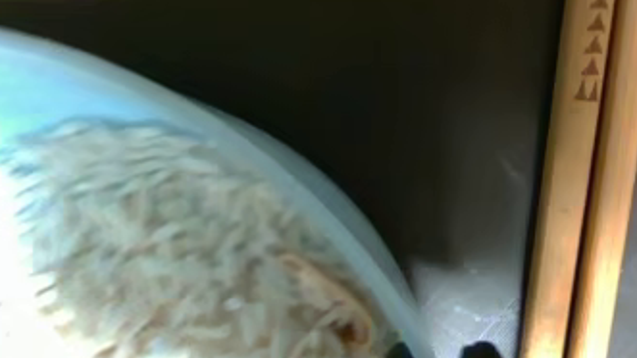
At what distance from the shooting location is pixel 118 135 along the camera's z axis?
10.2cm

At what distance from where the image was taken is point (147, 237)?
10.7 cm

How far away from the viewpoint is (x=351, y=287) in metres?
0.102

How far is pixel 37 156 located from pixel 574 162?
0.085 metres

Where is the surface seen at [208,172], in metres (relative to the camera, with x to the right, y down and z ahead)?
(-0.016, -0.001, 0.101)

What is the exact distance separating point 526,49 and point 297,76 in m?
0.038

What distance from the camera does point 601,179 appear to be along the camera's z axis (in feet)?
0.329

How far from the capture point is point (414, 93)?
0.103 m

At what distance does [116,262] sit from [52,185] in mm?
15

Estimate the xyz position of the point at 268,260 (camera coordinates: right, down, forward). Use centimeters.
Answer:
(-0.8, 1.3, 10.4)

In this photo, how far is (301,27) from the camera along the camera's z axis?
0.336 ft

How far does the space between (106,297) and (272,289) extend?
0.089ft

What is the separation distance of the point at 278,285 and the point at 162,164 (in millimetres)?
26

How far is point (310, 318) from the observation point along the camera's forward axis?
105 millimetres

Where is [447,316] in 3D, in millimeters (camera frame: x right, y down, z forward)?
(24, 25, 114)

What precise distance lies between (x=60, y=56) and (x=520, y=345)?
90 mm

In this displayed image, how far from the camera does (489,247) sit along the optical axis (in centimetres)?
10.9

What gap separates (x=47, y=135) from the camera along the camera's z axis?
103 millimetres
